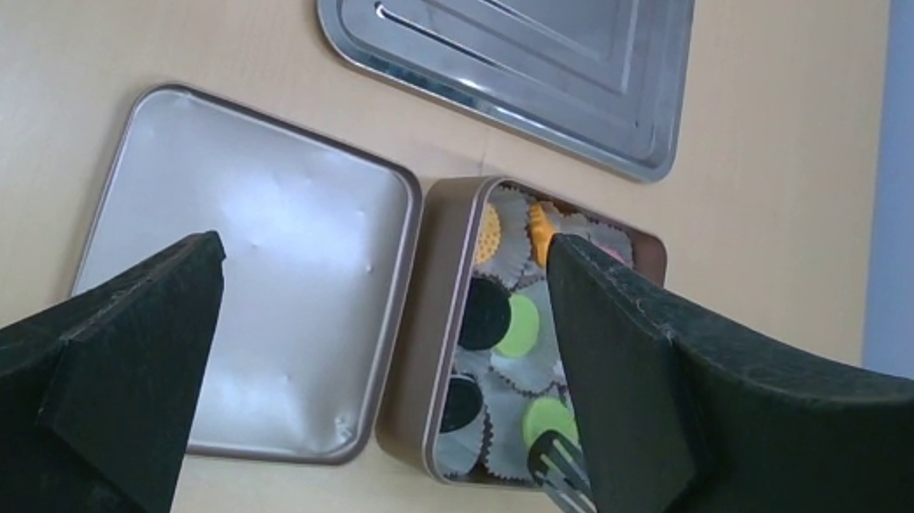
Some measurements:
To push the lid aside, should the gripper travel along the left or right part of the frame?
Left
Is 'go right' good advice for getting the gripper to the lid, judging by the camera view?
No
